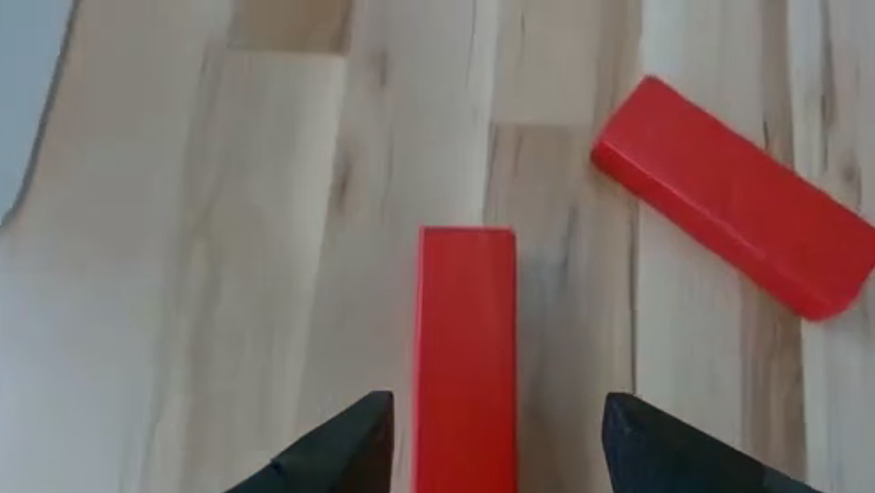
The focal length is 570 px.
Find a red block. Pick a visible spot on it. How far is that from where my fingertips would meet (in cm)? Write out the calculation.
Where the fingertips would meet: pixel (509, 422), depth: about 11.0 cm
Red block: pixel (465, 381), depth: about 13.5 cm
Forward = object depth - fingertip depth = 13.5 - 11.0 = 2.5 cm
Right of the fingertips: about -0.8 cm
Down from the fingertips: about -0.5 cm
Total distance = sqrt(forward^2 + right^2 + down^2) = sqrt(2.5^2 + (-0.8)^2 + (-0.5)^2) = 2.7 cm
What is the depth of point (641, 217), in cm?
15.9
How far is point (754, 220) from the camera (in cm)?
14.3
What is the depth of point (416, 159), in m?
0.163
